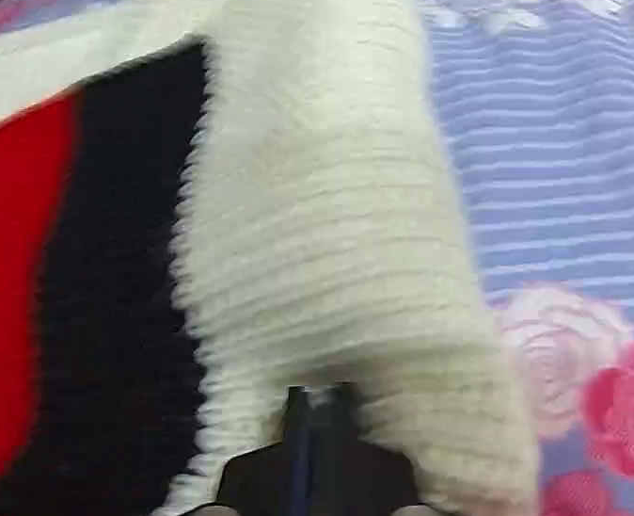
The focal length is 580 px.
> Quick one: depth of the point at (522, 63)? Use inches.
approximately 7.2 inches
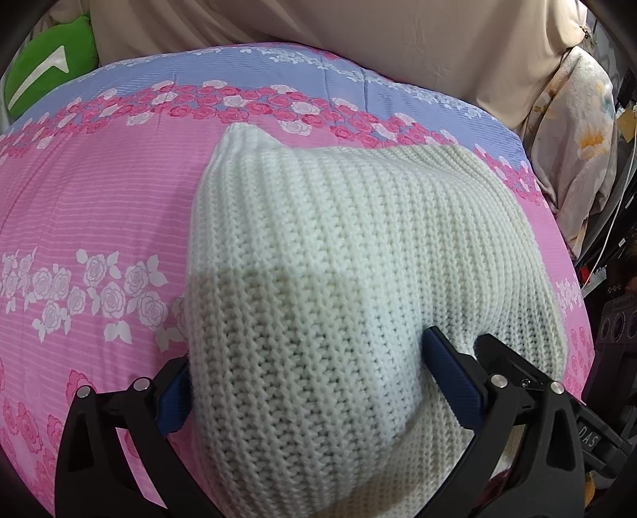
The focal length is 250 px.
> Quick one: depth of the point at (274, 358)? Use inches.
approximately 3.2 inches
